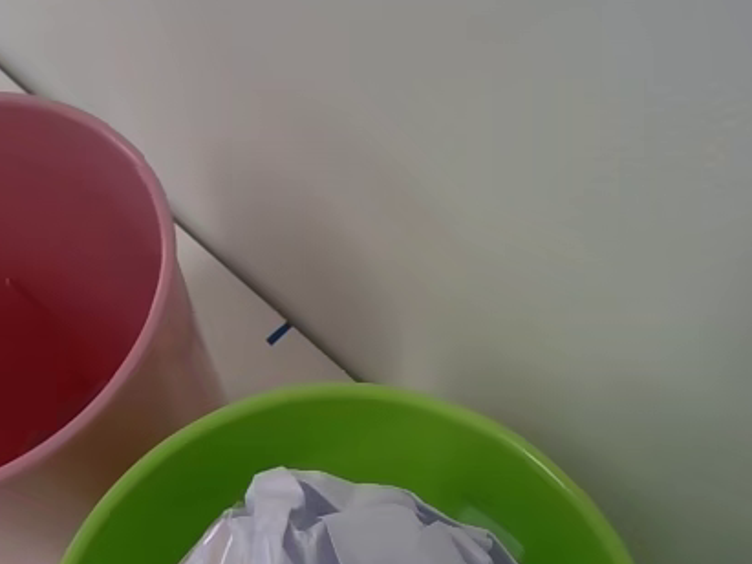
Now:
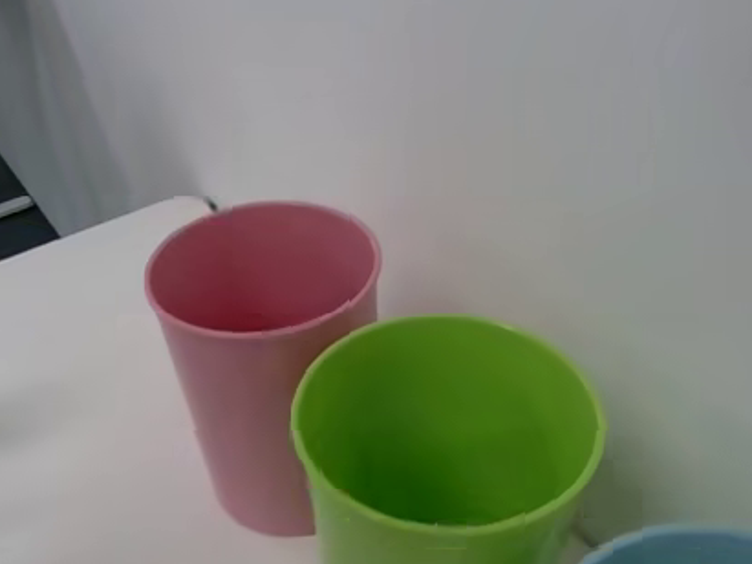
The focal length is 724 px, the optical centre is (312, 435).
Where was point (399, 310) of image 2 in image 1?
[239, 207]
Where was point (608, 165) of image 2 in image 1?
[636, 30]
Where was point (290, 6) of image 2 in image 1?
out of view
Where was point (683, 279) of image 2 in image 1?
out of view
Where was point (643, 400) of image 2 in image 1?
[656, 430]
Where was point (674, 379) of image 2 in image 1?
[722, 423]
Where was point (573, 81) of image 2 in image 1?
out of view
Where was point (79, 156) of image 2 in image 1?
out of view
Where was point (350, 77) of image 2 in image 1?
out of view
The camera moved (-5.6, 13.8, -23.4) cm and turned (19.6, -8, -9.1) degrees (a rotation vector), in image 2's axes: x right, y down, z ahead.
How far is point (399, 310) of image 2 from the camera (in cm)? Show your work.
Match in image 1: (239, 207)
Lens distortion: small
Without the rotation = (239, 207) rotated by (-19.6, 8, 9.1) degrees = (358, 461)
Parallax in y = 461 − 310 = 151 px
Pixels from centre = 461 − 435 = 26 px
Depth = (focal length × move down − pixels from centre × move ahead) / parallax = (724 × 13.8 − 26 × (-23.4)) / 151 = (9991.2 − (-608.4)) / 151 = 10599.6 / 151 = 70.2 cm
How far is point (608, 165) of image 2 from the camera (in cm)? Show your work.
Match in image 1: (636, 30)
Lens distortion: too large to triangulate
Depth ≈ 42.6 cm
